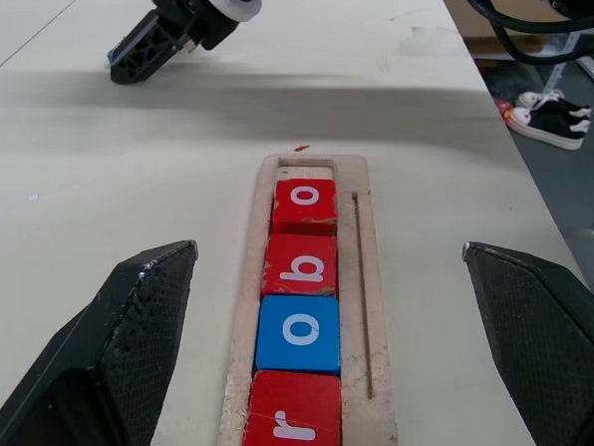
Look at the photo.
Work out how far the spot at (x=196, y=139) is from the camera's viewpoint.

about 25.1 cm

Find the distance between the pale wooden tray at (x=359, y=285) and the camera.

about 17.2 cm

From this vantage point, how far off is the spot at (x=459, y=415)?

about 13.9 cm

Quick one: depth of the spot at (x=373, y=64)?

about 32.4 cm

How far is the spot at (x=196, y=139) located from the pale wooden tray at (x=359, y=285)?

about 14.5 cm

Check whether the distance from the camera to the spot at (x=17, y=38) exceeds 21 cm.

yes

